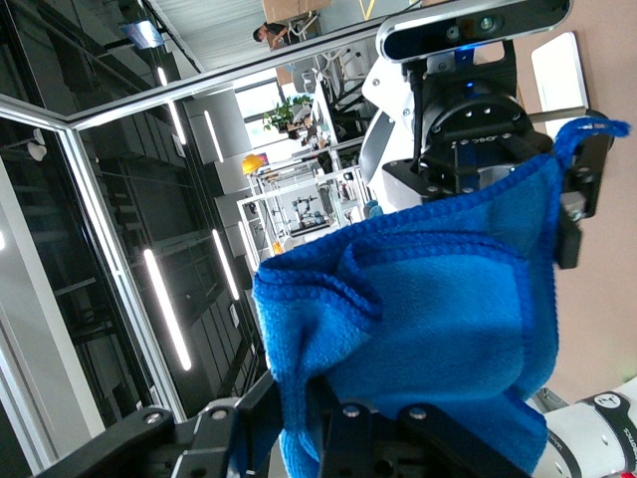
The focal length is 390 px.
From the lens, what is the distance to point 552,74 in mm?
722

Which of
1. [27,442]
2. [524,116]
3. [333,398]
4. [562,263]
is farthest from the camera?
[27,442]

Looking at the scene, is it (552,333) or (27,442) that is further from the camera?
(27,442)

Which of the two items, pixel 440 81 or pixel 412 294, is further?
pixel 440 81

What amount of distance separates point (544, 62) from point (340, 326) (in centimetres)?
82.4

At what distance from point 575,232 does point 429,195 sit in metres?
0.081

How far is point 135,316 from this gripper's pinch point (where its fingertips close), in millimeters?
1244

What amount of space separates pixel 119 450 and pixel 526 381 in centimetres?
14.3

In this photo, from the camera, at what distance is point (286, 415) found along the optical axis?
13.3 centimetres

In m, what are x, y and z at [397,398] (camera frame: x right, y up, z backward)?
(0.029, -0.060, -0.145)

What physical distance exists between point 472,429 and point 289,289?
0.291ft

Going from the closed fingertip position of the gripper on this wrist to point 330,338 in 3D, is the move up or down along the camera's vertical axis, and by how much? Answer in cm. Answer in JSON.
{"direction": "up", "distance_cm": 2.6}

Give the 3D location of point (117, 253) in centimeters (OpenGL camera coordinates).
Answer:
(-66.7, -4.2, -125.9)

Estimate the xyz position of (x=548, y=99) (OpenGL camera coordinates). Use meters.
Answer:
(0.450, 0.279, -0.752)

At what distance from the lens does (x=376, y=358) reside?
0.145 m

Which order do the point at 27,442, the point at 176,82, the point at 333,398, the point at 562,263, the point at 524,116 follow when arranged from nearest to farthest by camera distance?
the point at 333,398
the point at 562,263
the point at 524,116
the point at 27,442
the point at 176,82

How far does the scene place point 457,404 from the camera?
0.476 feet

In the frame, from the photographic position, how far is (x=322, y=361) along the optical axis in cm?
13.6

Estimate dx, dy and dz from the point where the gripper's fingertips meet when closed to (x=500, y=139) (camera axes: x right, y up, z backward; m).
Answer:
(0.117, 0.119, -0.063)

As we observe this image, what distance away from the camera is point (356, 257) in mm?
139

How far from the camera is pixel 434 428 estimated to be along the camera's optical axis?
99 millimetres

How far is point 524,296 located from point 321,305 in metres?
0.075

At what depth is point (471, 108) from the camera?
22.4 centimetres

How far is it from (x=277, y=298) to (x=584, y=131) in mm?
142

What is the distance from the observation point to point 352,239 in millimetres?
139

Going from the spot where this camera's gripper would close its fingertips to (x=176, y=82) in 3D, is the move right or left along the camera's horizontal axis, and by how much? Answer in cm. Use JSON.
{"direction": "left", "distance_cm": 43.2}

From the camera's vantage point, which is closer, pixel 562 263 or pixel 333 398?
pixel 333 398
